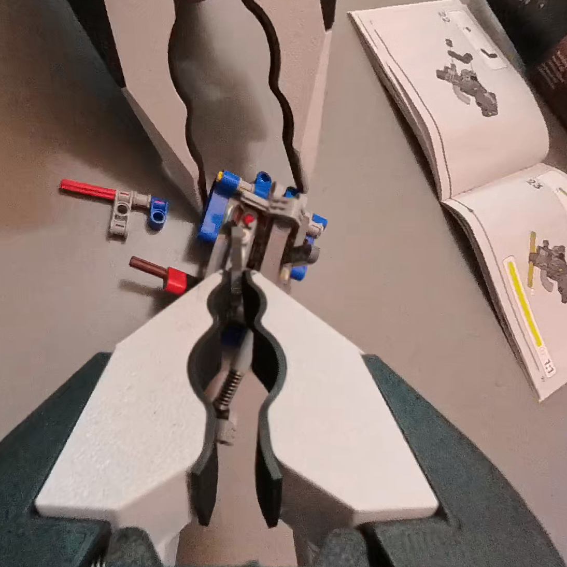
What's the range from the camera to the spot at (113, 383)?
Around 8.1 cm
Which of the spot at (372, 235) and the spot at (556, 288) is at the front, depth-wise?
The spot at (372, 235)
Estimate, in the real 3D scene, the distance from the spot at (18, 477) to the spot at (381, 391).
Around 6.8 cm
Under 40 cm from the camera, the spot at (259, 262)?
Yes
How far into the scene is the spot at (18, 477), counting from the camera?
Around 6.1 cm
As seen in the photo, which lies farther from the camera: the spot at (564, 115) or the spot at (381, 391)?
The spot at (564, 115)
